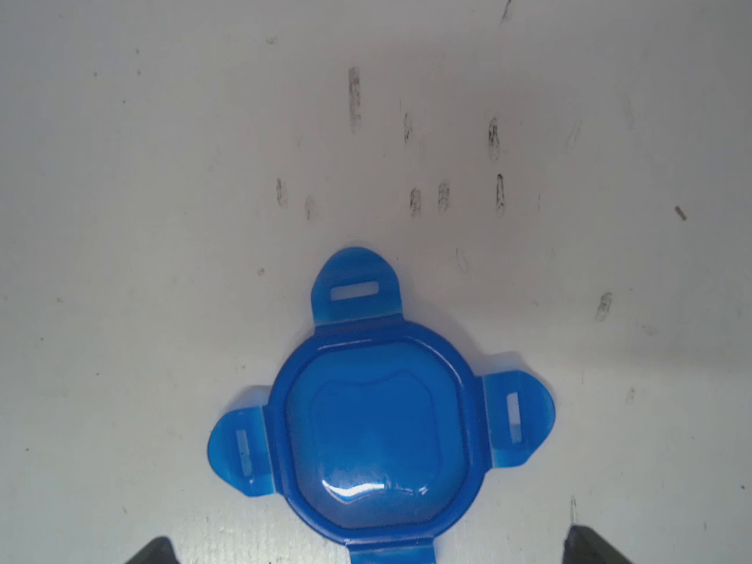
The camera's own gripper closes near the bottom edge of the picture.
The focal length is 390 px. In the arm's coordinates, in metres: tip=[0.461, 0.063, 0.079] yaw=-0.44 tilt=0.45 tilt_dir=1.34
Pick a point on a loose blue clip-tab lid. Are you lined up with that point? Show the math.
Loose blue clip-tab lid: pixel (373, 434)
Spot straight below the gripper: (362, 474)
Offset right in the image: about 0.003 m
Offset up in the image: about 0.014 m
Image right, in the arm's axes = (cos(yaw), sin(yaw)) = (cos(-0.44), sin(-0.44)) = (0.905, -0.426)
Image up, in the arm's axes = (-sin(yaw), cos(yaw)) = (0.426, 0.905)
Move = offset right * image right + offset up * image up = 0.003 * (0.905, -0.426) + 0.014 * (0.426, 0.905) = (0.009, 0.011) m
New position = tip + move = (0.461, 0.063) + (0.009, 0.011) = (0.470, 0.074) m
Length of the move = sqrt(0.009^2 + 0.011^2) = 0.014 m
Lined up (within 0.02 m)? 0.014 < 0.02, so yes
